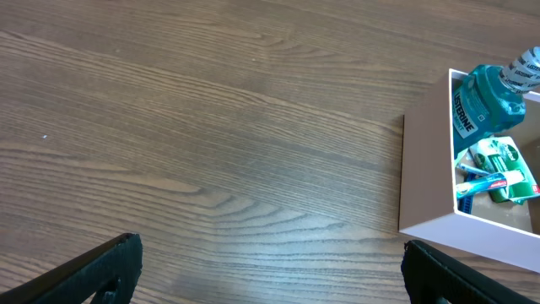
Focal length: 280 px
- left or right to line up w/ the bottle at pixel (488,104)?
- Right.
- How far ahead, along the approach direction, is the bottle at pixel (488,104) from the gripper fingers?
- Approx. 21.3 centimetres.
